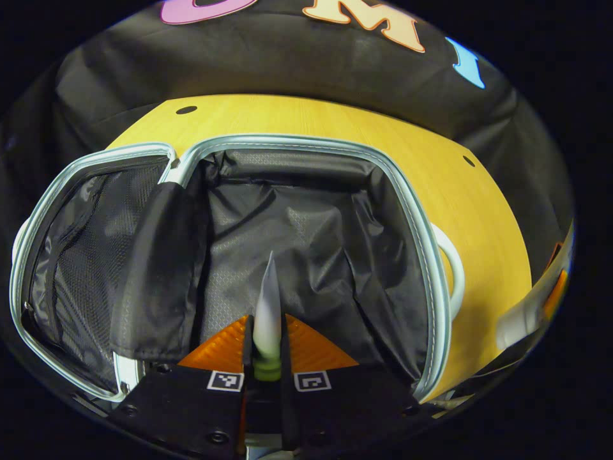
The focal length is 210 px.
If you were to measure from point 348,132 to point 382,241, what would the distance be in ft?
0.983

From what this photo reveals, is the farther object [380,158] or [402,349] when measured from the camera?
[380,158]

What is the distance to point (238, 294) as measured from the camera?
16.6cm

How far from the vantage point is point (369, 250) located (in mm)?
217

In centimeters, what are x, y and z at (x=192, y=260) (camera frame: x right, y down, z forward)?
(-9.7, 3.0, 15.4)

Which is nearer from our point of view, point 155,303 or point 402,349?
point 155,303

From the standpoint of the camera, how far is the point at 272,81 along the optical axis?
0.404m

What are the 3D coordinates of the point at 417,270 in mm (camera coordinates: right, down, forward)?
(106, 41, 168)

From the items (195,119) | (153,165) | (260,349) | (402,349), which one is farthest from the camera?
(195,119)

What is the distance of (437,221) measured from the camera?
299 millimetres

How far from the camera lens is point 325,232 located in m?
0.221

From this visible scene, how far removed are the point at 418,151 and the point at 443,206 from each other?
0.649ft

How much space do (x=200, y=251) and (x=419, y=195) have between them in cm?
34.9

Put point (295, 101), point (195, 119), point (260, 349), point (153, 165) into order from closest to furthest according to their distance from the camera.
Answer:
1. point (260, 349)
2. point (153, 165)
3. point (195, 119)
4. point (295, 101)

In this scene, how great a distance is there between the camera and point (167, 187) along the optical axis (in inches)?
5.46

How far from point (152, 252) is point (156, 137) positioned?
1.127ft

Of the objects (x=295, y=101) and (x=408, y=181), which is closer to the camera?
(x=408, y=181)

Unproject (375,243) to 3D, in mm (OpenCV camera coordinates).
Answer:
(78, 16, 222)

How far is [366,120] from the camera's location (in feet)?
1.474

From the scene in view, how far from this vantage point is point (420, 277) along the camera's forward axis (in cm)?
16.3

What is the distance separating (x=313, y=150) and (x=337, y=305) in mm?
185

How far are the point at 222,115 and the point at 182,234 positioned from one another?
35.9 cm

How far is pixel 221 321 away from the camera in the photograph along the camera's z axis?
14.9 cm
